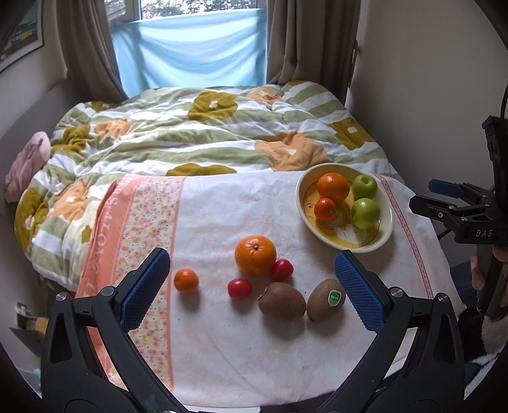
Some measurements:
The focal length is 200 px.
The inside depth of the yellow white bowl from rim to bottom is 0.029 meters.
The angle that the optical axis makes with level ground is 54°.
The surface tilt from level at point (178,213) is 0°.
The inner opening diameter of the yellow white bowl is 0.187 meters.
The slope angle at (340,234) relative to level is 2°.
